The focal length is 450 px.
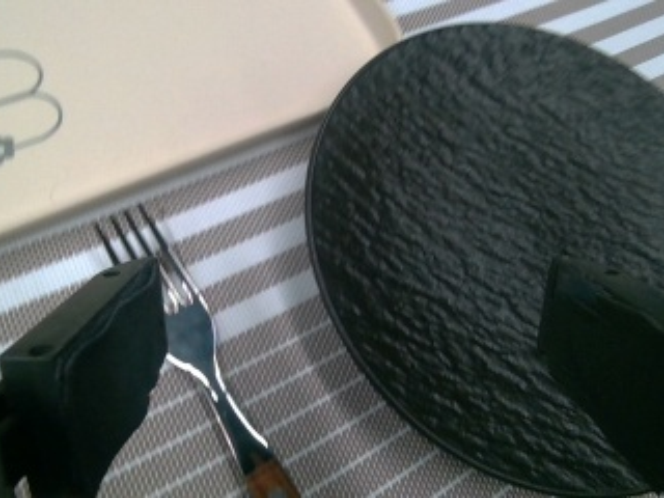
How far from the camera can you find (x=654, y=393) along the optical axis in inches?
2.69

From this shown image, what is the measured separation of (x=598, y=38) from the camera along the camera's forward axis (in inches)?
10.57

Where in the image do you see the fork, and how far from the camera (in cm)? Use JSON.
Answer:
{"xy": [189, 333], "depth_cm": 17.0}

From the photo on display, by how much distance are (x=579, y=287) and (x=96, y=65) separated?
0.210 metres

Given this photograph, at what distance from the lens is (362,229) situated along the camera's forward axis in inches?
7.23

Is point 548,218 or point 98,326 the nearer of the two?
point 98,326

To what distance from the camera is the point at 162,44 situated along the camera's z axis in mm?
207

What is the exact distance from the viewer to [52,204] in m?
0.174

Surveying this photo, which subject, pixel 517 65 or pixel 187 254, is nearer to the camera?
pixel 187 254

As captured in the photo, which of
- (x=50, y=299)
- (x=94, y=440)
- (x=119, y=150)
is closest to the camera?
(x=94, y=440)

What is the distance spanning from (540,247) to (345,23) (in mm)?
146

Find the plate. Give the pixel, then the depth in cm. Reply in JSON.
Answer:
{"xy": [496, 208], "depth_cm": 20.8}

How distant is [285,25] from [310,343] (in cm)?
15.7

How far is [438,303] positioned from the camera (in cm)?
18.5

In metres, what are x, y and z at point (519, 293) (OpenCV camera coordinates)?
(0.080, 0.019, 0.197)

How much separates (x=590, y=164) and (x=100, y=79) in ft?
0.768

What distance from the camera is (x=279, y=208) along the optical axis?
0.197 m

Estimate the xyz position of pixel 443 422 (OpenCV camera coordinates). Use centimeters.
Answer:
(3.9, 6.1, 16.0)

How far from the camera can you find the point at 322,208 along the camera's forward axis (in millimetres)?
177
